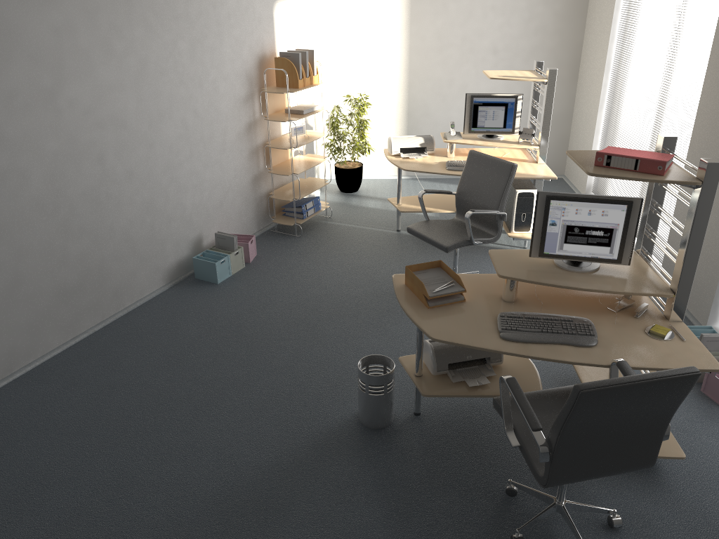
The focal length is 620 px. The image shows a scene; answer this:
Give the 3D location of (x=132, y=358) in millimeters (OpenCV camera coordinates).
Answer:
(-1538, 601, 4215)

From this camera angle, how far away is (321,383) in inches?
155

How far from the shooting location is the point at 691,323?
4.56 meters

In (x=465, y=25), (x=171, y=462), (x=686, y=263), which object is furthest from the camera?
(x=465, y=25)

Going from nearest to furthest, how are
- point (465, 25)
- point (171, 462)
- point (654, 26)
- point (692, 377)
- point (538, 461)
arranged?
point (692, 377), point (538, 461), point (171, 462), point (654, 26), point (465, 25)

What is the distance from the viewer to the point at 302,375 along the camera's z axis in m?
4.02

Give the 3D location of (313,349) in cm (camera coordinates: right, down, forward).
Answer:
(-32, 55, 430)

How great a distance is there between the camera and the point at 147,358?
4213 mm

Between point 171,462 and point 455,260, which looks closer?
point 171,462

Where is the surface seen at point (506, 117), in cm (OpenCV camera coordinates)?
(136, -140, 575)

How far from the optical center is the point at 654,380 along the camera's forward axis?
2220 millimetres

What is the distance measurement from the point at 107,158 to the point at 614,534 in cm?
385

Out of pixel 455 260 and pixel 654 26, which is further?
pixel 654 26

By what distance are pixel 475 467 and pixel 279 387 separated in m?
1.32

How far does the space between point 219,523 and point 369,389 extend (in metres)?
1.13

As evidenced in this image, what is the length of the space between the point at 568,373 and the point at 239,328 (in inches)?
90.4

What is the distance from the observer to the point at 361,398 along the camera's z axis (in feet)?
11.5

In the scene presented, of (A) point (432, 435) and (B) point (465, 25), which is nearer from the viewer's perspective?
(A) point (432, 435)

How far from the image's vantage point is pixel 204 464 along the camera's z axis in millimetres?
3315

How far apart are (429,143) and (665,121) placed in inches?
80.0

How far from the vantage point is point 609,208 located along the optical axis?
319 cm

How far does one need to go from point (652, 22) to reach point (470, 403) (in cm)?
386

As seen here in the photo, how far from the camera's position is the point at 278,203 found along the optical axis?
624 cm
